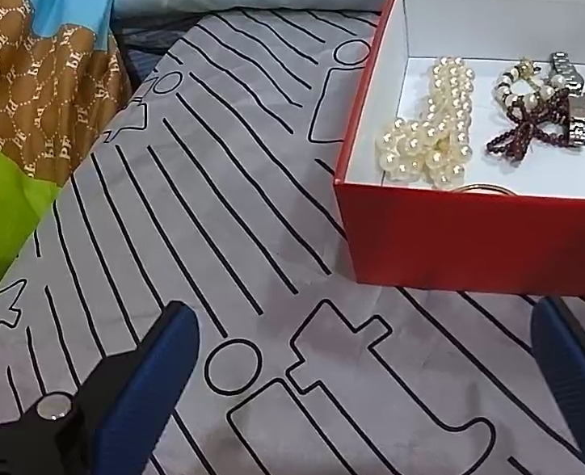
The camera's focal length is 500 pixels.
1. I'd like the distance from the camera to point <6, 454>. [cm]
6.7cm
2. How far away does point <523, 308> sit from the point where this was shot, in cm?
19.2cm
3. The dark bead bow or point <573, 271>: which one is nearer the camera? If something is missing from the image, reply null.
Point <573, 271>
